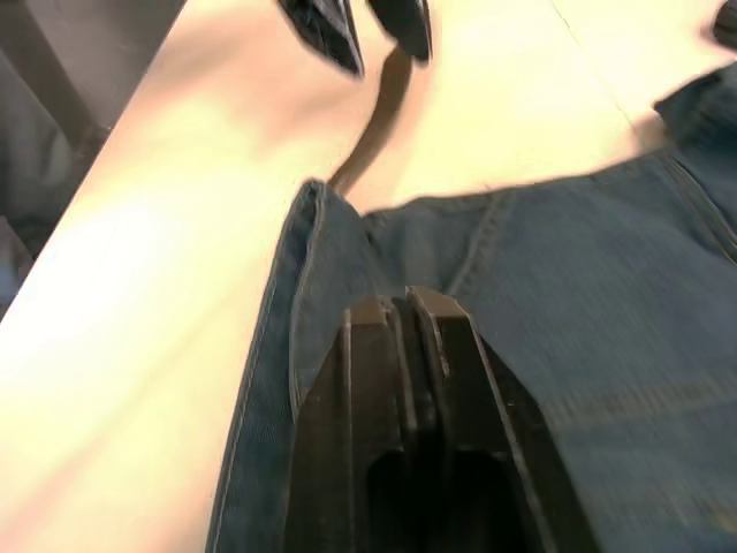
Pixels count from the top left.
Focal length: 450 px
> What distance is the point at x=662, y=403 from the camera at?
About 188 mm.
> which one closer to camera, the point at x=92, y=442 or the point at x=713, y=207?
The point at x=92, y=442.
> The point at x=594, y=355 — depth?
About 205 mm.
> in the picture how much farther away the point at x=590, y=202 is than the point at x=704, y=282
About 39 mm.
